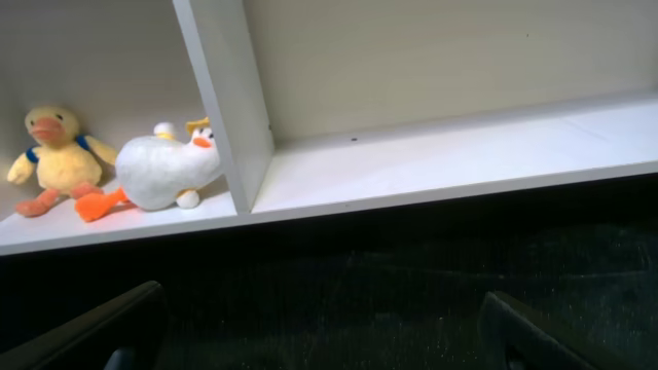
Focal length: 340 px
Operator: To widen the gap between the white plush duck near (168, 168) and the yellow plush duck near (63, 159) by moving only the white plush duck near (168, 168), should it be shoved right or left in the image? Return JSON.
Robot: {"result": "right"}
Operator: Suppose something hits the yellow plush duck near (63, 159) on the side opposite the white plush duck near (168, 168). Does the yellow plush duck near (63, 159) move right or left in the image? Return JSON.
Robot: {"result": "right"}
